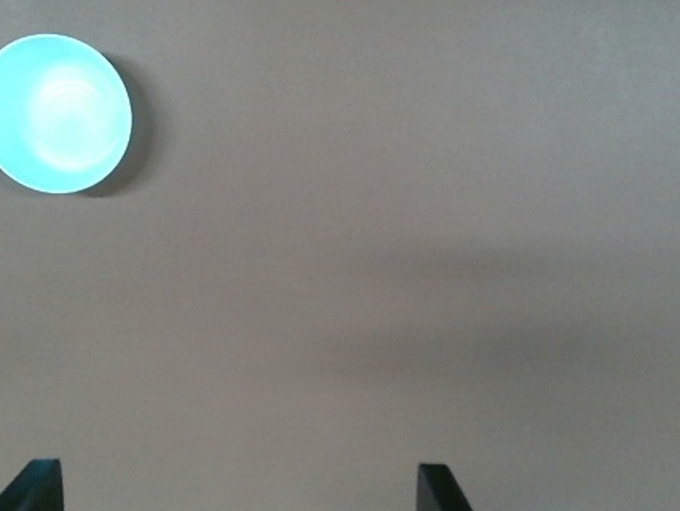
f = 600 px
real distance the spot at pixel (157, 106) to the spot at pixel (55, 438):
31.9 cm.
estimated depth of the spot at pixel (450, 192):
53.7 cm.
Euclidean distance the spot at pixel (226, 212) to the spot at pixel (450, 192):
19.6 cm.
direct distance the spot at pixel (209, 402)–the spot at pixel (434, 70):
35.5 cm.
